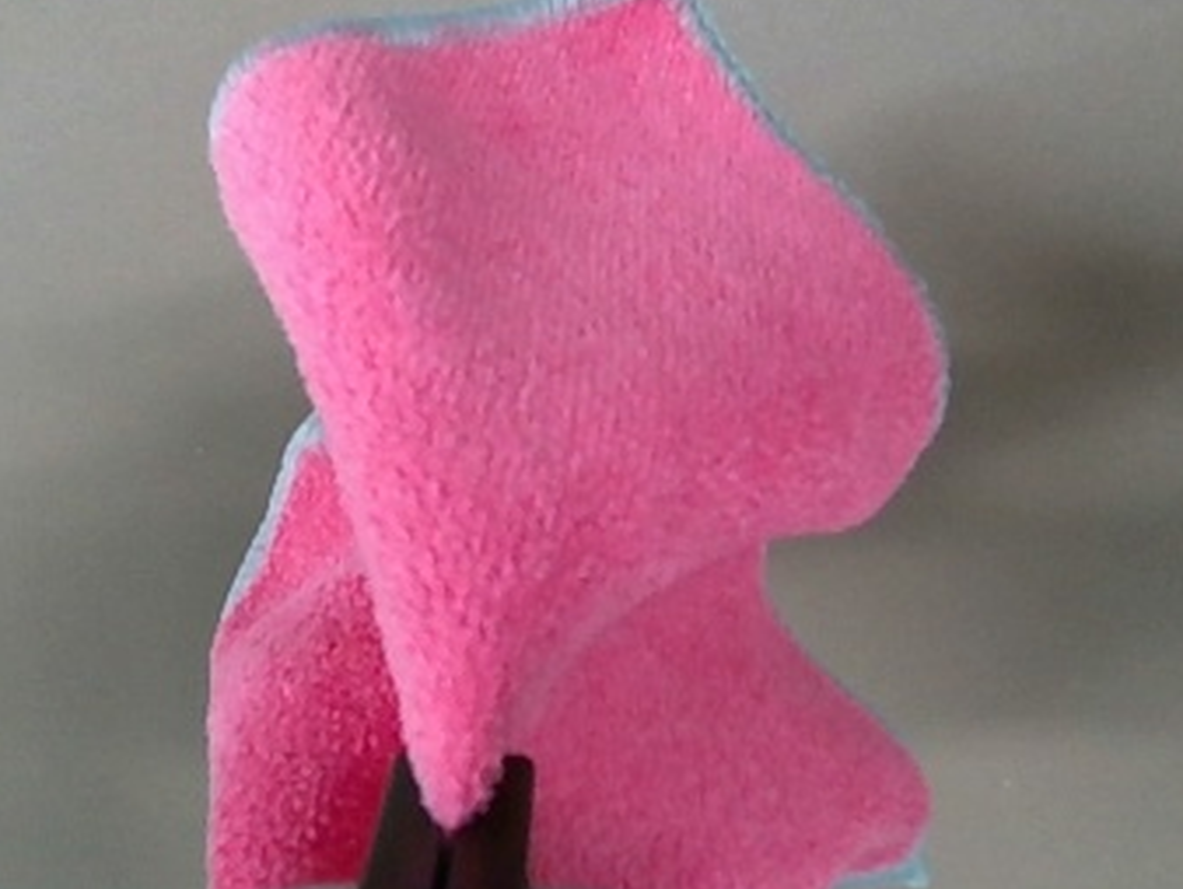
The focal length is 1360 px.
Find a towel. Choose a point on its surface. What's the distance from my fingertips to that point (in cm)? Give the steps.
Where the fingertips would meet: at (469, 838), depth ≈ 16.4 cm
Towel: at (614, 348), depth ≈ 17.0 cm
Ahead = object depth − fingertip depth = 17.0 − 16.4 = 0.6 cm
Right of the fingertips ≈ 1.8 cm
Down from the fingertips ≈ -5.9 cm
Distance = √(ahead² + right² + down²) = √(0.6² + 1.8² + (-5.9)²) = 6.2 cm
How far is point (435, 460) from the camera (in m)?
0.156
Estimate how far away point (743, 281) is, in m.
0.181
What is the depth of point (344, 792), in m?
0.162
